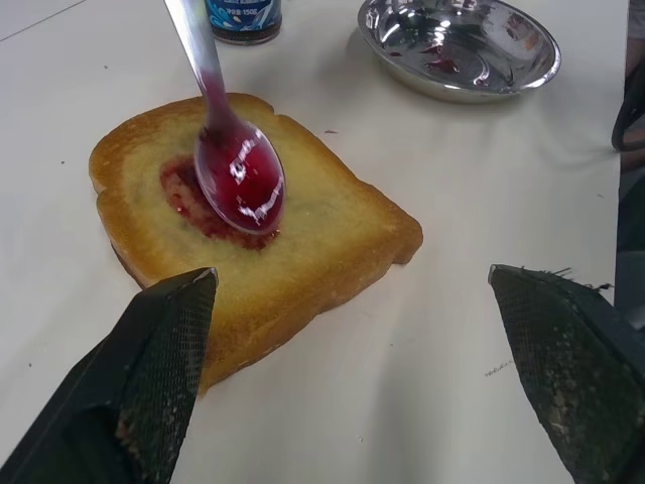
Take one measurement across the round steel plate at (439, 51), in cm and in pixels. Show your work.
Actual size ≈ 12.7 cm
Edge pixels: (373, 51), (559, 51)
Apparent size = 559 - 373 = 186 px
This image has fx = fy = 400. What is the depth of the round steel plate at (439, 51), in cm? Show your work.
Distance = focal length × actual size / apparent size = 400 × 12.7 / 186 = 27.3 cm
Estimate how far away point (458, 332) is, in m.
0.170
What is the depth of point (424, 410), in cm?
15.0
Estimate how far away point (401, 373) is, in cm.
15.8
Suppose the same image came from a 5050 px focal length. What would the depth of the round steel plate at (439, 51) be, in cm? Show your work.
Distance = focal length × actual size / apparent size = 5050 × 12.7 / 186 = 344.8 cm
